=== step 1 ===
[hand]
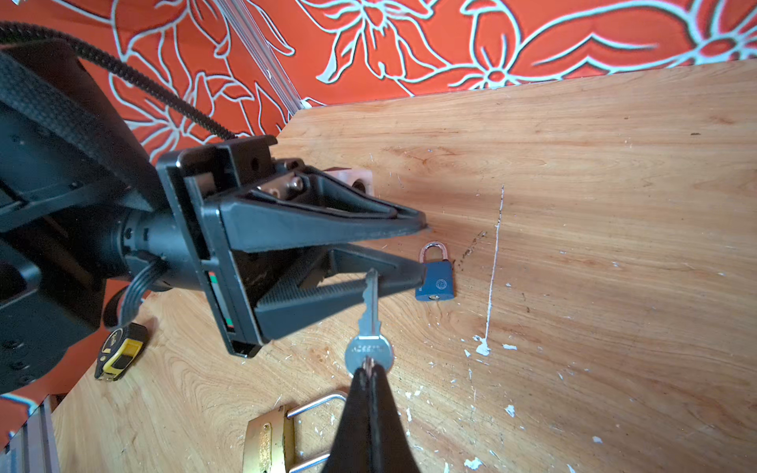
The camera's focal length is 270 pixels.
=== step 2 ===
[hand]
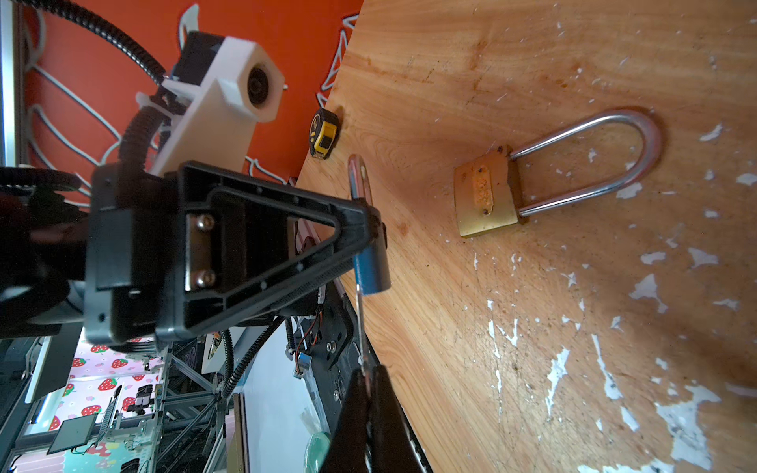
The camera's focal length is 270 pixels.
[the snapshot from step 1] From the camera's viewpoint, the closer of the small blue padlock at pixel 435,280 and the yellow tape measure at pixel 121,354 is the small blue padlock.
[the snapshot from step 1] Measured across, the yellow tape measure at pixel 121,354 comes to 5 cm.
